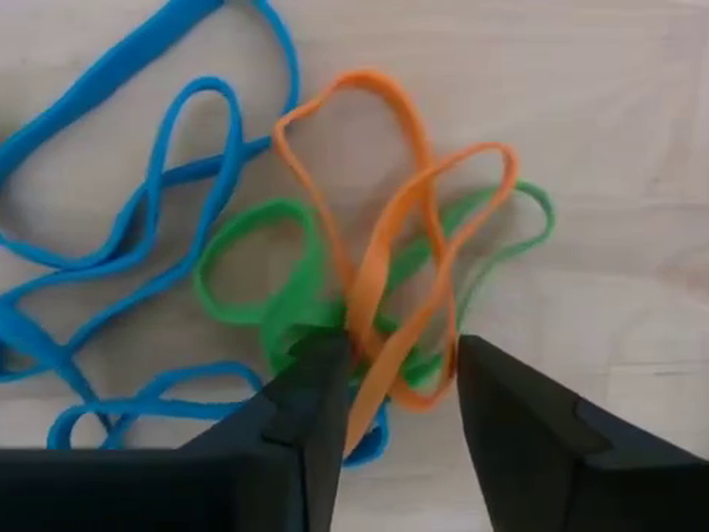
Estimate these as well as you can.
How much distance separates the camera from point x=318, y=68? That's 4.0 inches.
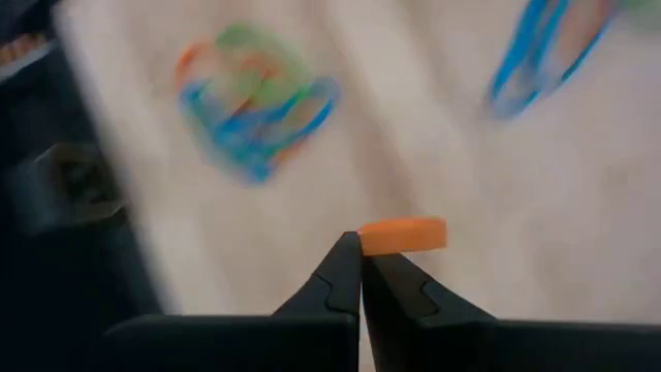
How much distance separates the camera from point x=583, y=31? That's 6.9 inches.
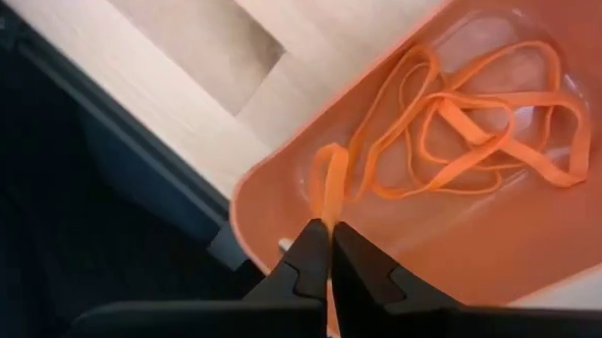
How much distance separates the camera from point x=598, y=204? That's 4.8 inches.
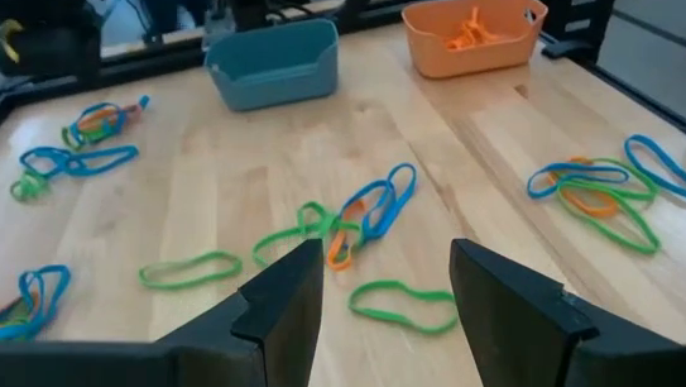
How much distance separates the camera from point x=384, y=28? That's 24.3 inches.
